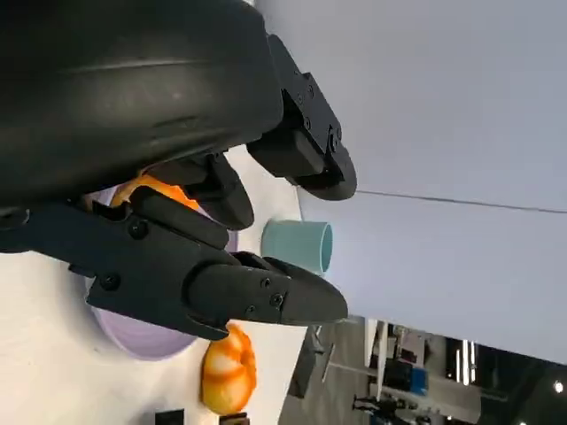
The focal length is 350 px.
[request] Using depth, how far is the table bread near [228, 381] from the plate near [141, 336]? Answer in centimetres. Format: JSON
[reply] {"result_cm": 14.0}
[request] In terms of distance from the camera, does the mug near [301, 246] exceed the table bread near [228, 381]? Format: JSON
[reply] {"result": true}
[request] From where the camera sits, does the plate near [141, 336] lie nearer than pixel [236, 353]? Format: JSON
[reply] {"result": true}
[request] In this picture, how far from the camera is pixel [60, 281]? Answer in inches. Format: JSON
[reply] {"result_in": 9.3}
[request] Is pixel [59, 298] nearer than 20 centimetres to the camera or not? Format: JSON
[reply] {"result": false}
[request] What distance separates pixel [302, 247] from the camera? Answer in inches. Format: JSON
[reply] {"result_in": 20.0}
